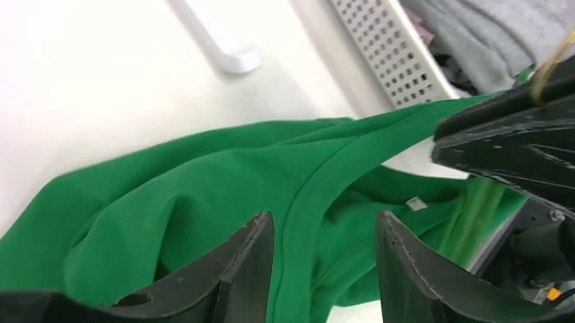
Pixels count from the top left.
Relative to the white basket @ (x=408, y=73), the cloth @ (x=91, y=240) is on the left in the image.
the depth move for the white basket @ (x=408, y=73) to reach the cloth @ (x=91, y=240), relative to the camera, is closer
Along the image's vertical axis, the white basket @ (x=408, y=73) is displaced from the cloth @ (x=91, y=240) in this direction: up.
